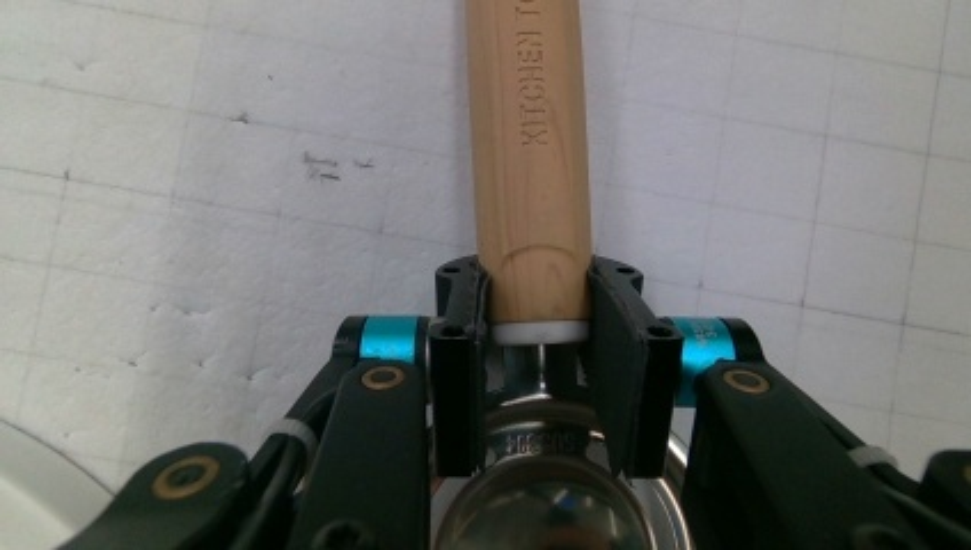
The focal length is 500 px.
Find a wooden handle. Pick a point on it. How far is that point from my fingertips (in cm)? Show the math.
Where the fingertips would meet: at (528, 307), depth ≈ 11.4 cm
Wooden handle: at (523, 30), depth ≈ 8.3 cm
Ahead = object depth - fingertip depth = 8.3 - 11.4 = -3.1 cm
Right of the fingertips ≈ -0.3 cm
Down from the fingertips ≈ -4.8 cm
Straight-line distance = √(ahead² + right² + down²) = √((-3.1)² + (-0.3)² + (-4.8)²) = 5.7 cm
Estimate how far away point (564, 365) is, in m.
0.085
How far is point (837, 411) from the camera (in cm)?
11.0
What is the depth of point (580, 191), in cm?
8.4
